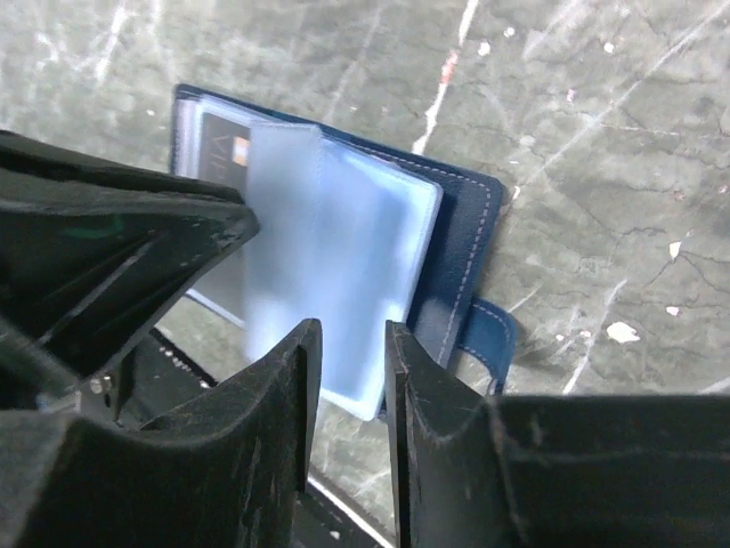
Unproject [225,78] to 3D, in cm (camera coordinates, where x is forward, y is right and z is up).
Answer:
(21.5, -6.1, 8.5)

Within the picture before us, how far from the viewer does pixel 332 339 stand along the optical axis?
0.19m

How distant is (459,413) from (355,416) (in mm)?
148

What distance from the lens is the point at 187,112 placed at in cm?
22.9

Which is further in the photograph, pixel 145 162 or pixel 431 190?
pixel 145 162

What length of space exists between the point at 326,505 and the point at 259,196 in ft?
0.49

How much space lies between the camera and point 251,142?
0.667 ft

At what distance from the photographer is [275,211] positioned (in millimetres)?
200

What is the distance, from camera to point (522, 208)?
15.6 centimetres

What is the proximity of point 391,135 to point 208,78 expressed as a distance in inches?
3.91

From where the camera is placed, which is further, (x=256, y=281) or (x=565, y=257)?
(x=256, y=281)

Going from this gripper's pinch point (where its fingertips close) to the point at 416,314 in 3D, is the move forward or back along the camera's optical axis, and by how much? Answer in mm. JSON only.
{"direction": "forward", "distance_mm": 32}

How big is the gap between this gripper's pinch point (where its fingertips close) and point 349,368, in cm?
4.4

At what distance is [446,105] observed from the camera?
0.16 metres

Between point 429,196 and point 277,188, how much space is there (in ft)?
0.21

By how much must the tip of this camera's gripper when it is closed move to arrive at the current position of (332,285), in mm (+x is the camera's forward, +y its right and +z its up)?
(36, -8, 14)

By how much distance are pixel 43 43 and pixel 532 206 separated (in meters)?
0.30

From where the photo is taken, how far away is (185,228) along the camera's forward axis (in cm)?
16.7

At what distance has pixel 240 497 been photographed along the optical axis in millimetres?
64

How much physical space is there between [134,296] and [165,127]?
0.373 ft

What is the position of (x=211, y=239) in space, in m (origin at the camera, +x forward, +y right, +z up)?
(0.176, -0.054, 0.012)

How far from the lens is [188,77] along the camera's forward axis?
0.23m

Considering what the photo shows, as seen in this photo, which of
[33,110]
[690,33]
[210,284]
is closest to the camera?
[690,33]

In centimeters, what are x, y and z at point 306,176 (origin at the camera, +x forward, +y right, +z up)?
(18.6, -2.2, 3.7)

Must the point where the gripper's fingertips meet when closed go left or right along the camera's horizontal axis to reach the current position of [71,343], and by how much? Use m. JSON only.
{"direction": "left", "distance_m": 0.088}

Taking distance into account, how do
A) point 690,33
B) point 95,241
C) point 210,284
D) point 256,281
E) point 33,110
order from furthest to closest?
point 33,110 > point 210,284 > point 256,281 > point 95,241 > point 690,33

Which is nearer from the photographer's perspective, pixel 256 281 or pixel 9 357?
pixel 9 357
